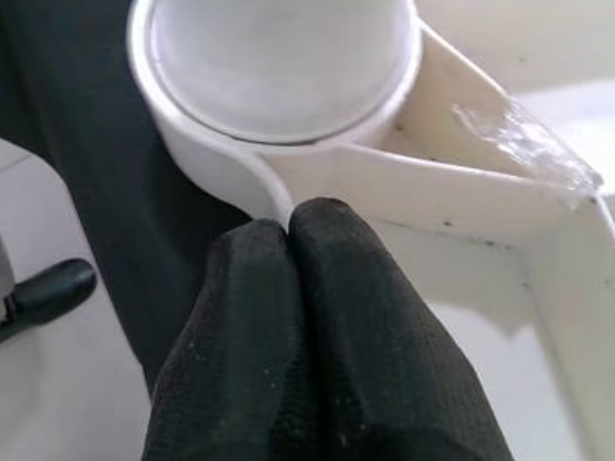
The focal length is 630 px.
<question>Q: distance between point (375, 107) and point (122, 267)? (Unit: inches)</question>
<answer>3.0</answer>
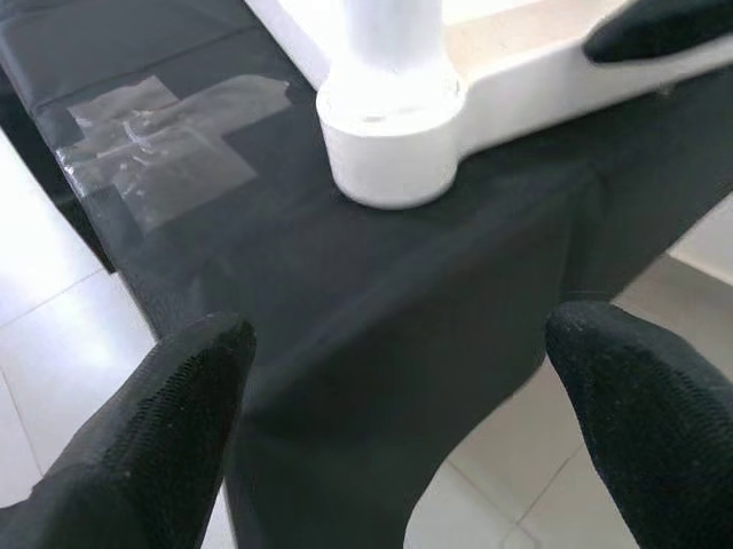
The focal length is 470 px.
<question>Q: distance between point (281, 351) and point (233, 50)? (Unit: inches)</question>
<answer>10.8</answer>
